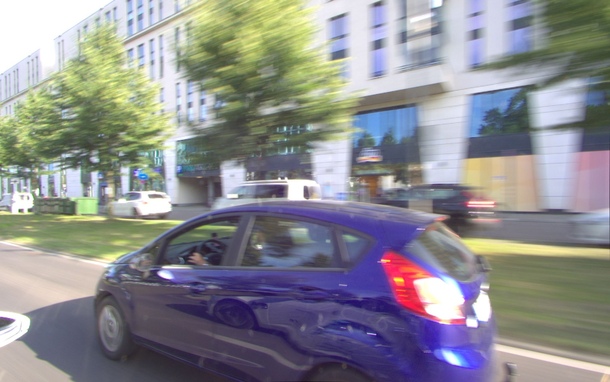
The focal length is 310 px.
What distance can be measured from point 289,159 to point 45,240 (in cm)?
1784

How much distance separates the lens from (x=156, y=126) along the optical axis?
15.3 metres

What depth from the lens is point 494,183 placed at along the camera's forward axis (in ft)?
60.0

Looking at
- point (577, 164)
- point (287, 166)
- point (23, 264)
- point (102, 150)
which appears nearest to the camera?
point (23, 264)

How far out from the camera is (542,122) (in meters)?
16.9

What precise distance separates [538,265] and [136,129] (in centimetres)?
1605

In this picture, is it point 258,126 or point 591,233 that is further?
point 258,126

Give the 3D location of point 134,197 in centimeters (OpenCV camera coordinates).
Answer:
(-1006, 6, 1837)

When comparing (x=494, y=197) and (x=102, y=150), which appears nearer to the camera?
(x=102, y=150)

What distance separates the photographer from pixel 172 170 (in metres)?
34.4

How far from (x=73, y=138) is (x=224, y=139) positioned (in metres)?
10.7

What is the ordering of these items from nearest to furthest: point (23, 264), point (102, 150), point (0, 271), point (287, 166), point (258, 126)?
1. point (0, 271)
2. point (23, 264)
3. point (258, 126)
4. point (102, 150)
5. point (287, 166)

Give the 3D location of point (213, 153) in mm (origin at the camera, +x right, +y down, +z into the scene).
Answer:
(-3443, -1553, 11739)

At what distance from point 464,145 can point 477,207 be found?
11778 millimetres

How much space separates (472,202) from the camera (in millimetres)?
8786

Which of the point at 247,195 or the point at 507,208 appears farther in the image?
the point at 507,208

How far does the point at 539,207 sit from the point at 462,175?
13.8ft

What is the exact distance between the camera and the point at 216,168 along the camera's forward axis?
1107 cm

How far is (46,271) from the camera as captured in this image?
6.61m

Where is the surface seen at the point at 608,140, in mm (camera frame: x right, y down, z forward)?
(15203, -2718, 15626)

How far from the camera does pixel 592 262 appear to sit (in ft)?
19.2

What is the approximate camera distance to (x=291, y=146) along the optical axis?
11.0 metres

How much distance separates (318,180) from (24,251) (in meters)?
18.2
